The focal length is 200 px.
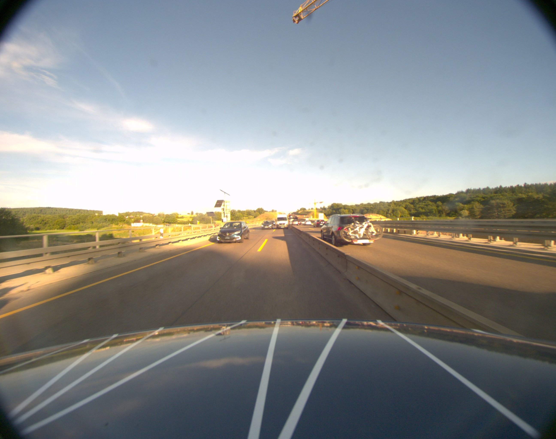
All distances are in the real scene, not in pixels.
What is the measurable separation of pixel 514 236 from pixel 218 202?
2893 cm

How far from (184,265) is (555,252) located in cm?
1442

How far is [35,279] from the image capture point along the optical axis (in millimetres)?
5905

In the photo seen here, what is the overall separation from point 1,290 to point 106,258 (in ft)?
13.2

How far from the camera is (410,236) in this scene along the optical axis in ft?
49.0

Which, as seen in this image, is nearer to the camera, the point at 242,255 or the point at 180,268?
the point at 180,268

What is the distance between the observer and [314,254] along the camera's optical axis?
29.6 ft

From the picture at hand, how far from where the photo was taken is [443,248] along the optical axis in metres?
9.40

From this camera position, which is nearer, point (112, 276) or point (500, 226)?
point (112, 276)

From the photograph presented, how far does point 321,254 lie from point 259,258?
266 cm

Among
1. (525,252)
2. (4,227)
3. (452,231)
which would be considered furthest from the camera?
(4,227)

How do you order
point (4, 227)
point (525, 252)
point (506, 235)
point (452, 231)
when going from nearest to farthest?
point (525, 252)
point (506, 235)
point (452, 231)
point (4, 227)

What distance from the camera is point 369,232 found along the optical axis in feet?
23.6

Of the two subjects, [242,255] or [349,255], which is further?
[242,255]

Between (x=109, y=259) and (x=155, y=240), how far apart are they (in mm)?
2637

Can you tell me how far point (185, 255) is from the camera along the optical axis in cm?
1020

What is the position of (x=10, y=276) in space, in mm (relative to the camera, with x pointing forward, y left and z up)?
(4982, 6846, -1387)

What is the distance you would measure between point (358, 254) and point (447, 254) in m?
3.78

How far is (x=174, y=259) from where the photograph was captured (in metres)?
9.03

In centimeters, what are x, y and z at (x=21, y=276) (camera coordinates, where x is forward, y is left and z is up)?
(518, 683, -146)

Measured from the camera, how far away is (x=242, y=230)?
563 inches

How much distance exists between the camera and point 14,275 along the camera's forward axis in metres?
5.04

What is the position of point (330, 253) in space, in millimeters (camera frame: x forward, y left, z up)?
(6617, -1733, -1091)
